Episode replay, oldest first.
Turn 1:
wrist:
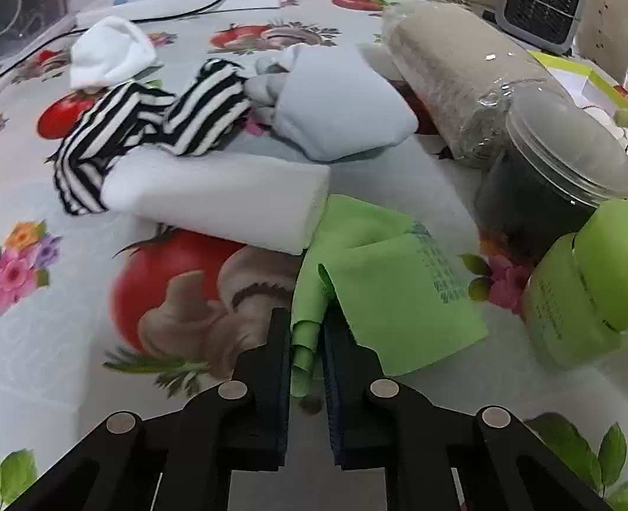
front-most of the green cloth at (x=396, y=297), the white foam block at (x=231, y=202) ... green cloth
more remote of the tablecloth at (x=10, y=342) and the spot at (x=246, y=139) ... spot at (x=246, y=139)
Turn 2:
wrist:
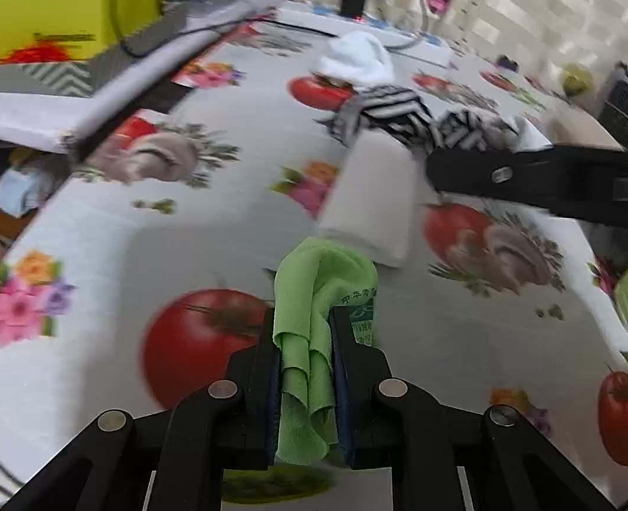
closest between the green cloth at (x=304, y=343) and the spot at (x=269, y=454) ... spot at (x=269, y=454)
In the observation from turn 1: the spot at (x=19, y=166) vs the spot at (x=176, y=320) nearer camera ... spot at (x=176, y=320)
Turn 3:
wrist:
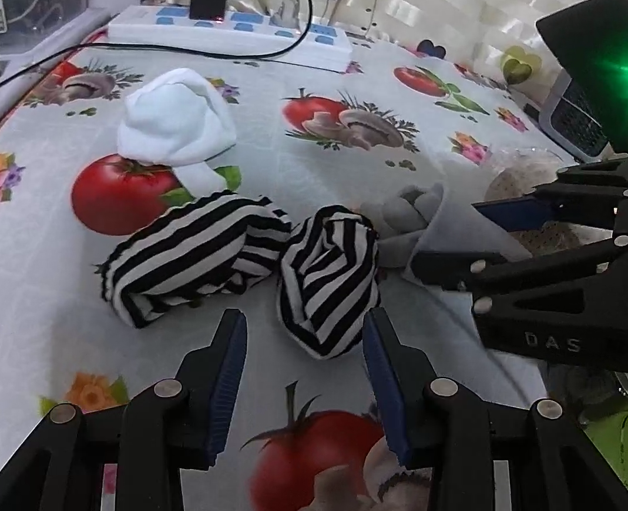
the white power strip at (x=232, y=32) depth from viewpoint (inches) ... 11.5
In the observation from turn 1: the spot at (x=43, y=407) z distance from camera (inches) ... 4.0
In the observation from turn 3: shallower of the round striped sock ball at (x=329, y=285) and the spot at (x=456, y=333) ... round striped sock ball at (x=329, y=285)
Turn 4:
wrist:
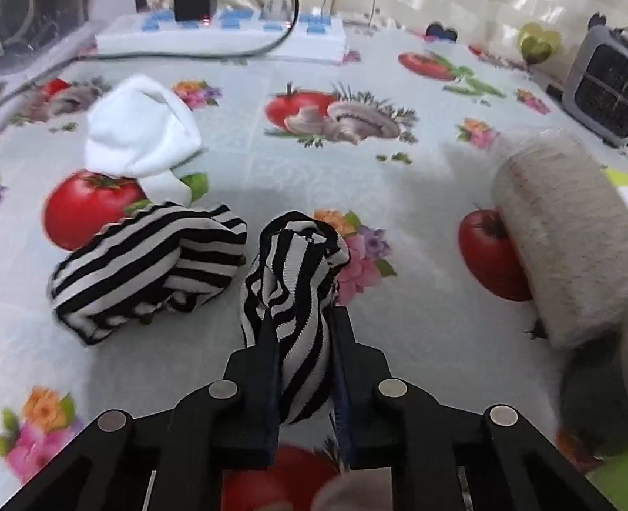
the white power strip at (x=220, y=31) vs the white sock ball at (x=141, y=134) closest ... white sock ball
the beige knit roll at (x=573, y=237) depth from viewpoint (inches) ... 5.5
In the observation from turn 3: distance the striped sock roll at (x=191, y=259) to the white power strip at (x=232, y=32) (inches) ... 10.6
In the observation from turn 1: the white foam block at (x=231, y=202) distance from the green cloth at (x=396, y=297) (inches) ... 2.9
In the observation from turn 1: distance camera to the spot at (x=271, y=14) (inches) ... 12.6
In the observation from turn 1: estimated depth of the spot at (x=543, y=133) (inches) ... 4.7
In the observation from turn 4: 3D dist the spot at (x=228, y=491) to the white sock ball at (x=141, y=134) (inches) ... 6.8
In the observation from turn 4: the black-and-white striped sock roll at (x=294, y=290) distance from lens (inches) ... 4.2
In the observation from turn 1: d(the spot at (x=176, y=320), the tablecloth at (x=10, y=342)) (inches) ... 3.3
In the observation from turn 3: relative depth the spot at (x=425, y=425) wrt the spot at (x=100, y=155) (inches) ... -4.7
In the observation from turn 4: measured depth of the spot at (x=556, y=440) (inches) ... 5.2
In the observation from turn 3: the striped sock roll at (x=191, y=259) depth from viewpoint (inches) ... 5.2
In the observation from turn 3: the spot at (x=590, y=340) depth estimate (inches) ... 3.1
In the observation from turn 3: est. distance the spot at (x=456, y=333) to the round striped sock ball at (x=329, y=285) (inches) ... 3.4
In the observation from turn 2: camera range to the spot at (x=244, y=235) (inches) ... 7.3
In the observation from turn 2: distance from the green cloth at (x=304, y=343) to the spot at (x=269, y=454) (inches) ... 1.4
